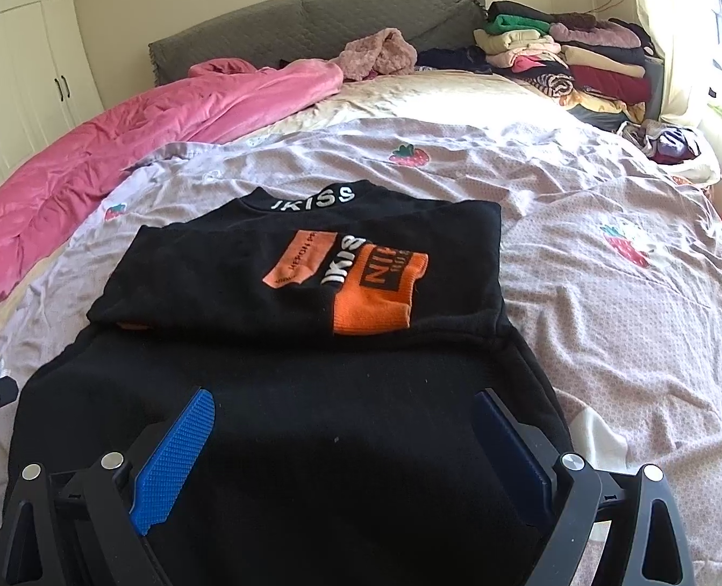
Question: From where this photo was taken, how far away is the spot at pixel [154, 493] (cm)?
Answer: 5.9 centimeters

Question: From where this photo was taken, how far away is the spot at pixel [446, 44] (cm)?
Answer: 143.9 centimeters

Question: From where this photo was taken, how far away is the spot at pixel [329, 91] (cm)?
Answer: 98.2 centimeters

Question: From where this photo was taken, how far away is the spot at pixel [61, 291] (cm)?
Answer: 32.8 centimeters

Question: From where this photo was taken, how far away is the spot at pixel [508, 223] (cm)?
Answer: 29.6 centimeters

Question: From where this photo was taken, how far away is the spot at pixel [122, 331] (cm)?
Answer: 24.2 centimeters

